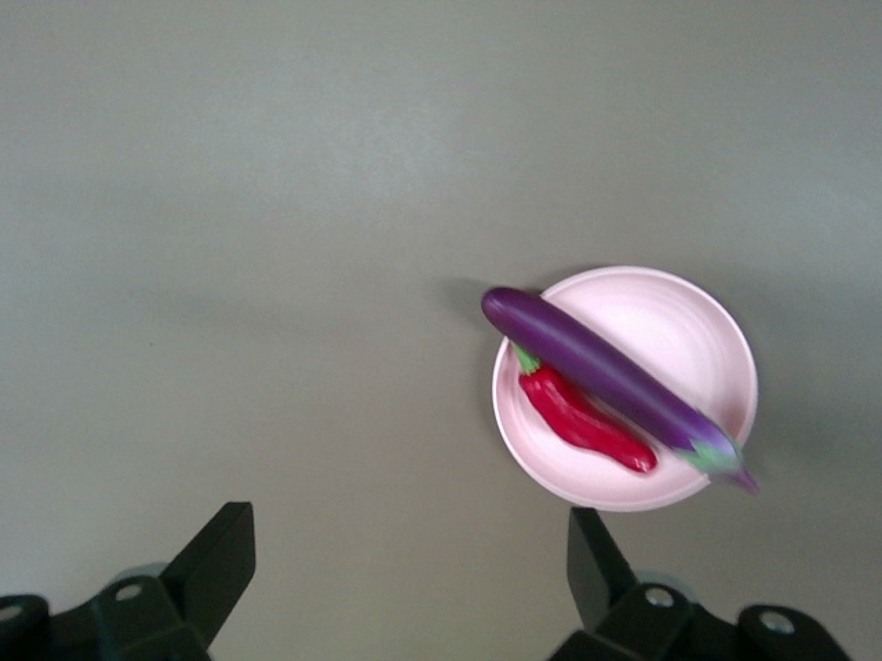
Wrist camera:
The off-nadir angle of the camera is 17°.
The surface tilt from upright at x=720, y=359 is 60°.
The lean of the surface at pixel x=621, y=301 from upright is 77°.
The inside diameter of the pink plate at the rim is 189 mm.
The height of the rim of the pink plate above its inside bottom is 24 mm.
